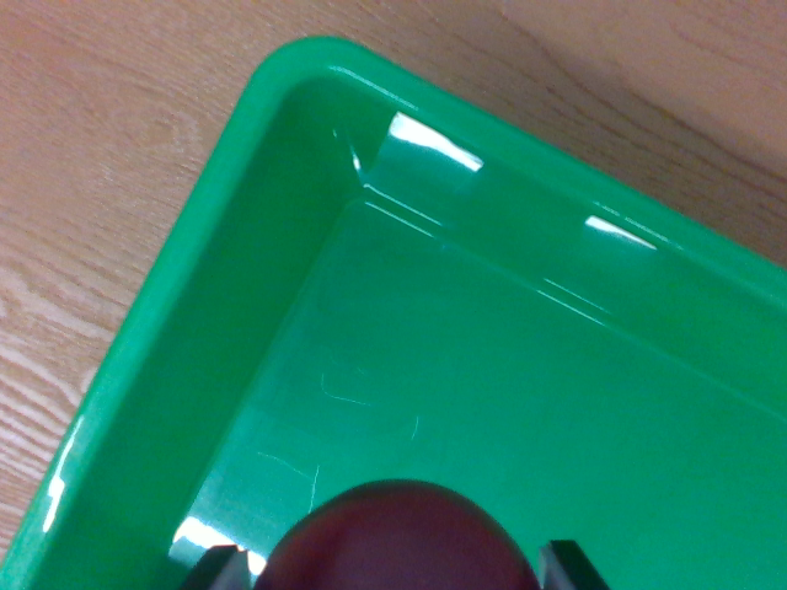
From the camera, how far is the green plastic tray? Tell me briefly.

0.354 m or so.

